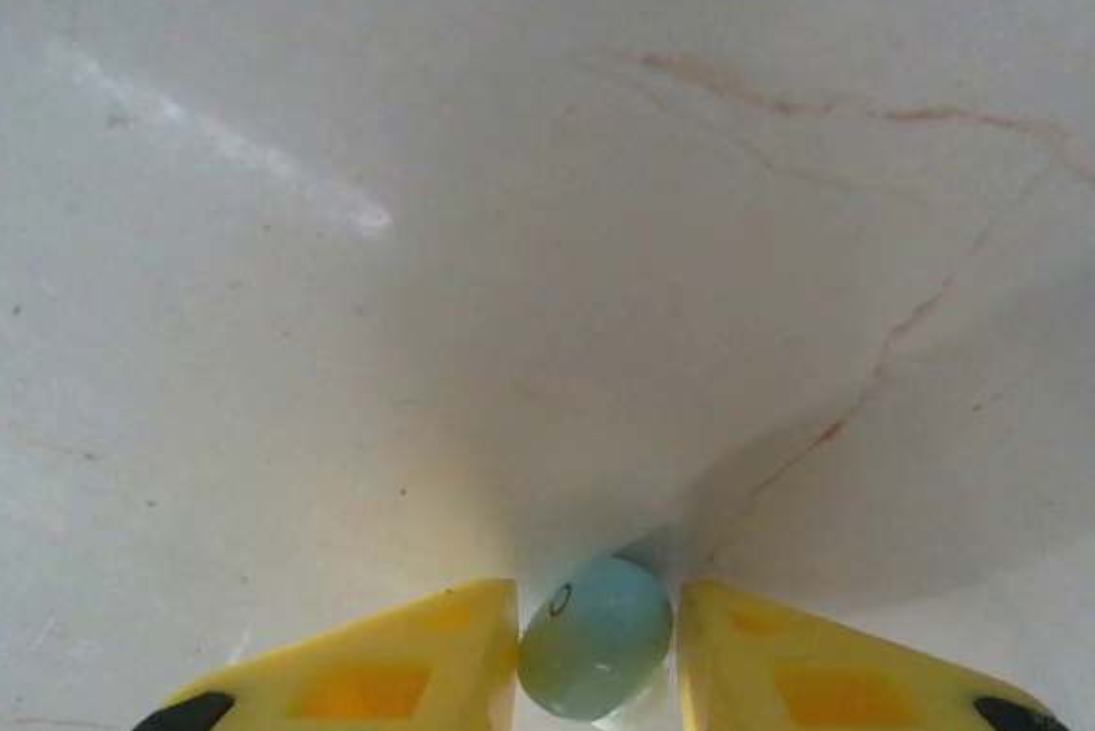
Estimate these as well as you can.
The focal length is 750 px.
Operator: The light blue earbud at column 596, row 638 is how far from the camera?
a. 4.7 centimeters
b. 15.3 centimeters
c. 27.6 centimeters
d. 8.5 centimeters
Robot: d
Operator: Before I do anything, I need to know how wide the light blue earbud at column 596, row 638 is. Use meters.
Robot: 0.019 meters.
